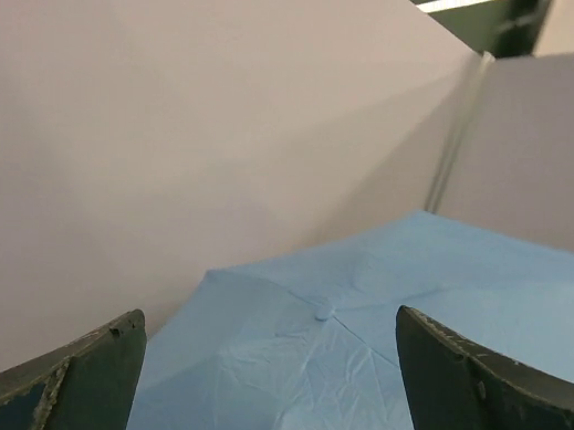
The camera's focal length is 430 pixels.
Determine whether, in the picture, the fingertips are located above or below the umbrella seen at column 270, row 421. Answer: above
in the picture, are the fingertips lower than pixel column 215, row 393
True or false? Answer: false
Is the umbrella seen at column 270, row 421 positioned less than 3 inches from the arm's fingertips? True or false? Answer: false
